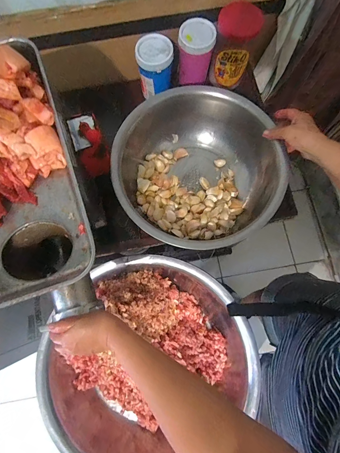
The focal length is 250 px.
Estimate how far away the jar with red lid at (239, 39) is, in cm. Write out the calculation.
Opposite edges: (245, 1), (223, 87)
Physical size ≈ 23.0 cm
Size in pixels = sqrt((245 - 223)^2 + (87 - 1)^2) = 89 px
Depth = focal length * physical size / size in pixels = 250 * 23.0 / 89 = 64.6 cm
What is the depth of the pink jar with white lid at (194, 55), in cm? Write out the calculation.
Opposite edges: (197, 17), (197, 84)
Physical size ≈ 17.4 cm
Size in pixels = 84 - 17 = 67 px
Depth = focal length * physical size / size in pixels = 250 * 17.4 / 67 = 64.9 cm
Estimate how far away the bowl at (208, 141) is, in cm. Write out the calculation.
Opposite edges: (110, 169), (289, 169)
Physical size ≈ 43.6 cm
Size in pixels = 289 - 110 = 179 px
Depth = focal length * physical size / size in pixels = 250 * 43.6 / 179 = 60.9 cm
